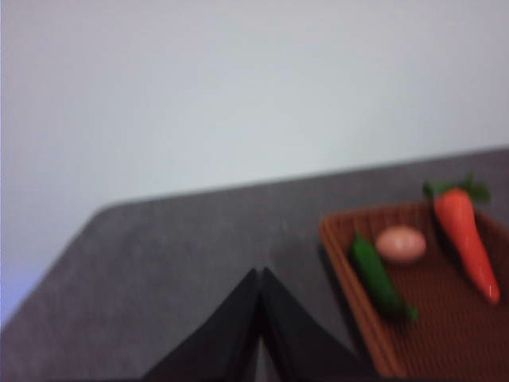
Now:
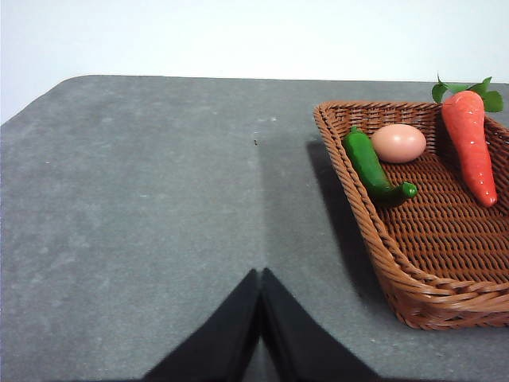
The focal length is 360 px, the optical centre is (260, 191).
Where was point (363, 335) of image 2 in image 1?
out of view
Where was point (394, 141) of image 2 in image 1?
[396, 245]
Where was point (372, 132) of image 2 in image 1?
[375, 235]
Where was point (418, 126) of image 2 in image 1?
[417, 225]
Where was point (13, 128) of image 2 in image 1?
[57, 273]
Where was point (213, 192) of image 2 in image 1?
hidden
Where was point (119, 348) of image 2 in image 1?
out of view
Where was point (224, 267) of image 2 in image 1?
out of view
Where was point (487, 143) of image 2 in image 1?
[481, 239]
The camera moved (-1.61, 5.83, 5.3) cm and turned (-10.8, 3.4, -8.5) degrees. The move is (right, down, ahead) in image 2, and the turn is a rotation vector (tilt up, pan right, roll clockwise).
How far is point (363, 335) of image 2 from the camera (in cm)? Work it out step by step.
In image 1: out of view, so can't triangulate
Estimated depth ≈ 24.4 cm
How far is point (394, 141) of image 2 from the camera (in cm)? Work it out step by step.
In image 1: (396, 245)
Lens distortion: small
With the camera's turn undone = (396, 245) rotated by (10.8, -3.4, 8.5) degrees = (366, 194)
Shift in y = 194 - 141 = 53 px
Pixels from centre = 194 - 191 = 3 px
Depth = (focal length * move down - pixels from centre * move ahead) / shift = (360 * 5.83 - 3 * 5.3) / 53 = (2098.8 - 15.9) / 53 = 2082.9 / 53 = 39.3 cm
